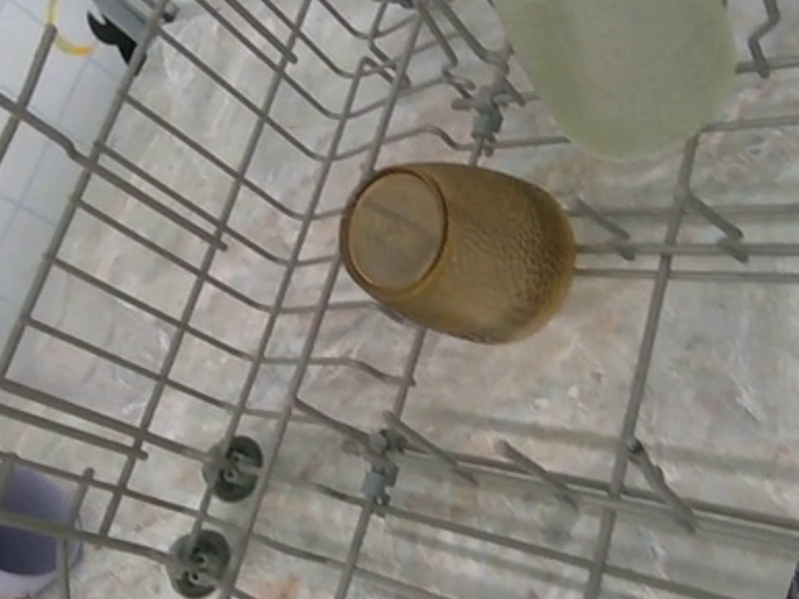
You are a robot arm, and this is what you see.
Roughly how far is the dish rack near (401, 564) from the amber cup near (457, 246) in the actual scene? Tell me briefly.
The distance from the dish rack near (401, 564) to the amber cup near (457, 246) is 16.7 cm.
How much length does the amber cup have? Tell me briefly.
End to end, the amber cup spans about 9.3 cm.
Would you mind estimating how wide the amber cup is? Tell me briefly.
The amber cup has a width of 6.3 cm.
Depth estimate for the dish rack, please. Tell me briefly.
The dish rack appears at a camera distance of 37.4 cm.
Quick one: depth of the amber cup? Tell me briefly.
The z-distance from the camera to the amber cup is 28.5 cm.
